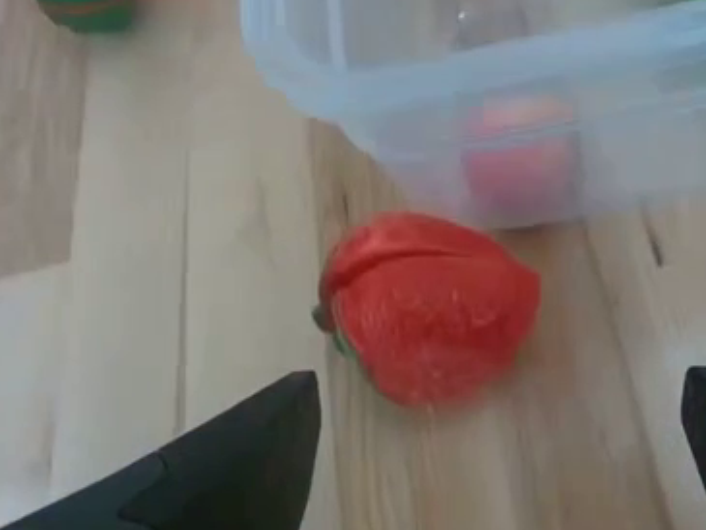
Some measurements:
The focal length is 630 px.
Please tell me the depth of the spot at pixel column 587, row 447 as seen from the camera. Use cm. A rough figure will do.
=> About 14 centimetres
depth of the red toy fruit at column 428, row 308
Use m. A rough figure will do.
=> About 0.13 metres
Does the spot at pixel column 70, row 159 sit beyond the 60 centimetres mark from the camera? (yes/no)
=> No
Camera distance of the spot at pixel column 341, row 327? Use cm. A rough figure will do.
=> About 14 centimetres
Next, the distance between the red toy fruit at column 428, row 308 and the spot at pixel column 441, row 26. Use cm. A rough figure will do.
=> About 12 centimetres
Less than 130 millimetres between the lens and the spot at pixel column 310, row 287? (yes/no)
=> No
